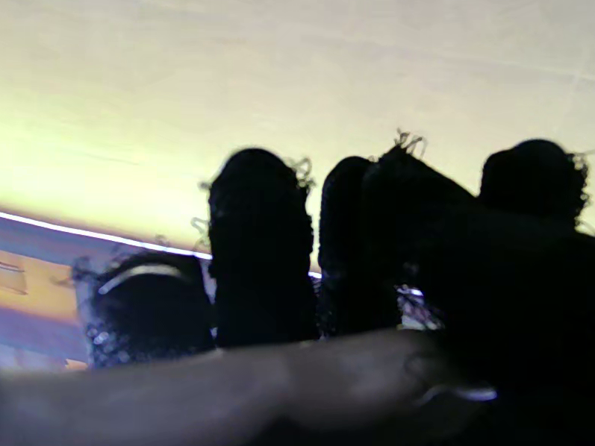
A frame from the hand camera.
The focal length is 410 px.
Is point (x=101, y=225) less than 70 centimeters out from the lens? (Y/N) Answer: Y.
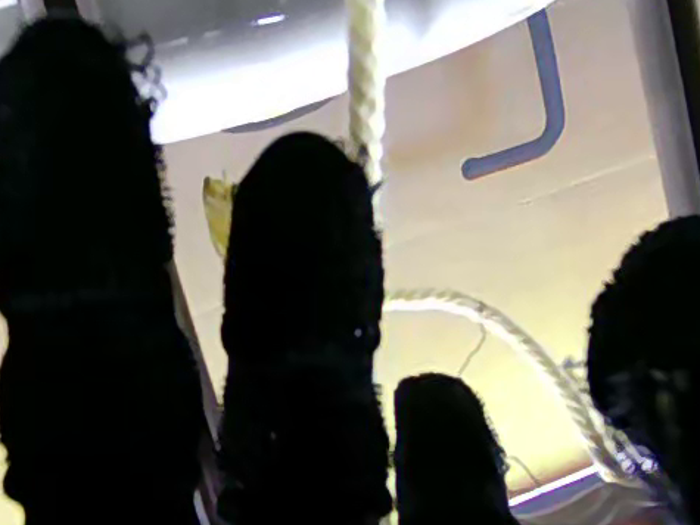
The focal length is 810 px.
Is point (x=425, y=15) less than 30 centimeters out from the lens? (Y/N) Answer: Y.
